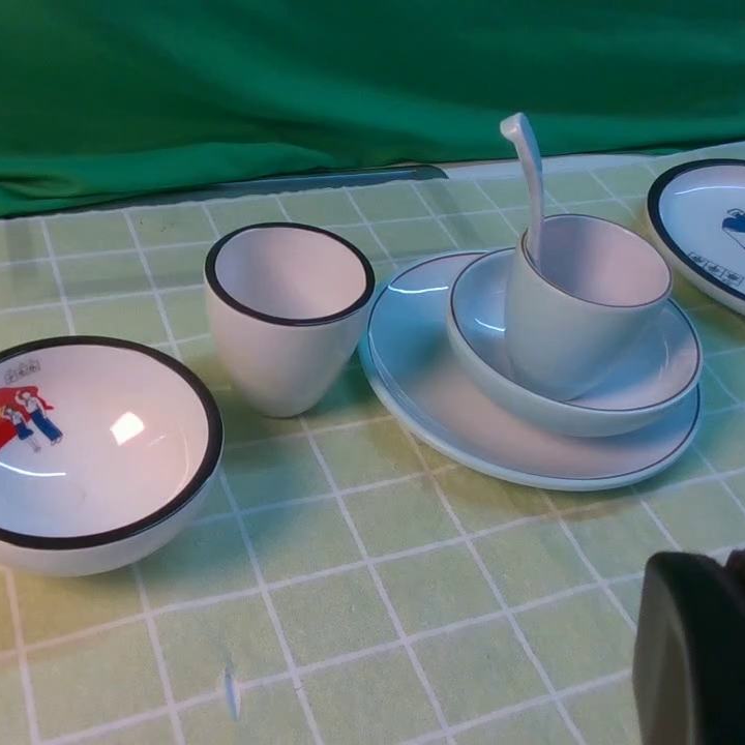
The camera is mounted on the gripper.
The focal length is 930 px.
Input: When the bowl @ (70, 441) is dragged toward the photo's centre, which side of it trails, left or right?
Output: Left
Input: The bowl @ (70, 441) would fall on which page of a book spread, left or right, if the image is printed mirrored?
Output: Right
